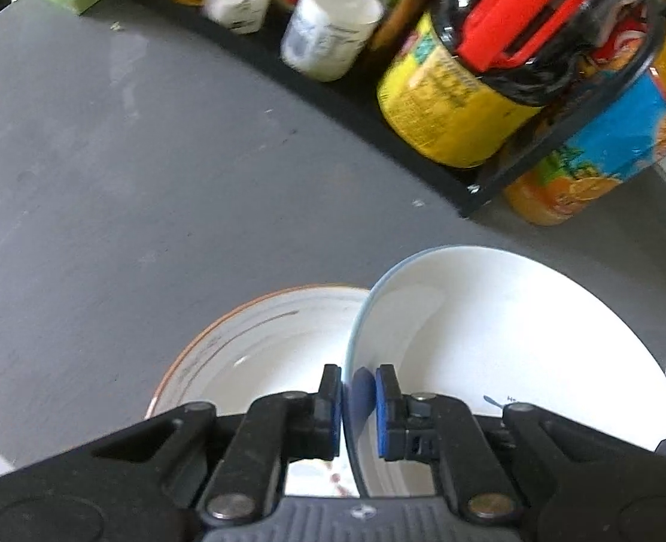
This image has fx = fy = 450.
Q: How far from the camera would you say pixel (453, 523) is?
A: 5.5 cm
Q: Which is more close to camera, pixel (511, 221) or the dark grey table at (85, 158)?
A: the dark grey table at (85, 158)
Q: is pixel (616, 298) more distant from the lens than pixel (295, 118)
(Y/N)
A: Y
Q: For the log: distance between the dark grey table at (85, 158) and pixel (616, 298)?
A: 45.0 cm
